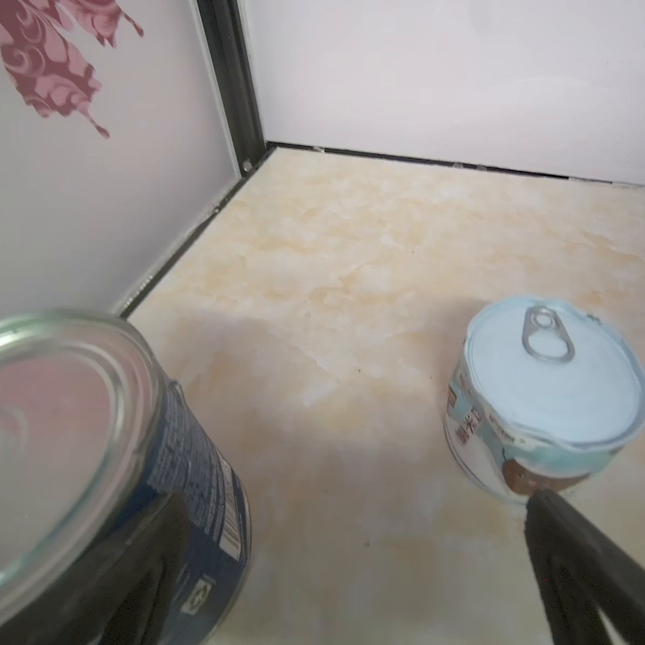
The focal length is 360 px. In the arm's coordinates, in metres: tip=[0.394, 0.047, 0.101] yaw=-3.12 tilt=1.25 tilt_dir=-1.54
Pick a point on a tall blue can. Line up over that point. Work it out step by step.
Tall blue can: pixel (193, 464)
Where the gripper would land: (355, 588)
Gap right in the picture ≈ -0.054 m
Gap up in the picture ≈ 0.024 m
Picture right, in the arm's axes = (cos(yaw), sin(yaw)) = (cos(-3.12), sin(-3.12)) = (-1.000, -0.022)
Picture up, in the arm's axes = (-sin(yaw), cos(yaw)) = (0.022, -1.000)
Move = gap right × picture right + gap up × picture up = -0.054 × (-1.000, -0.022) + 0.024 × (0.022, -1.000) = (0.055, -0.023) m
Target = tip + move = (0.394, 0.047) + (0.055, -0.023) = (0.449, 0.024) m
Length of the move = √(0.055² + (-0.023)²) = 0.060 m
Already lined up (within 0.02 m)? 0.060 ≥ 0.02, so no
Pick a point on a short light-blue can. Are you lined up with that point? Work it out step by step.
Short light-blue can: pixel (556, 391)
Where the gripper would land: (355, 588)
Gap right in the picture ≈ 0.088 m
Gap up in the picture ≈ 0.053 m
Picture right, in the arm's axes = (cos(yaw), sin(yaw)) = (cos(-3.12), sin(-3.12)) = (-1.000, -0.022)
Picture up, in the arm's axes = (-sin(yaw), cos(yaw)) = (0.022, -1.000)
Move = gap right × picture right + gap up × picture up = 0.088 × (-1.000, -0.022) + 0.053 × (0.022, -1.000) = (-0.087, -0.055) m
Target = tip + move = (0.394, 0.047) + (-0.087, -0.055) = (0.307, -0.008) m
Length of the move = √((-0.087)² + (-0.055)²) = 0.103 m
Lined up (within 0.02 m)? 0.103 ≥ 0.02, so no
